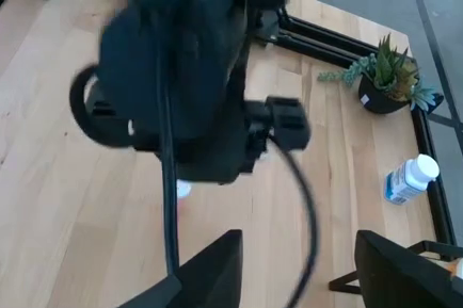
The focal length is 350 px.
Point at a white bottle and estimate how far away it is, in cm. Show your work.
Position in the image: (408, 180)
Edge pixels: (386, 196), (435, 161)
Apparent span = sqrt((435 - 386)^2 + (196 - 161)^2) = 60 px
Actual span: about 9.1 cm
Depth = focal length * actual span / apparent span = 350 * 9.1 / 60 = 53.1 cm
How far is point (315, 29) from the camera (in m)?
0.691
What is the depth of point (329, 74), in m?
0.660
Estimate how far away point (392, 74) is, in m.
0.580
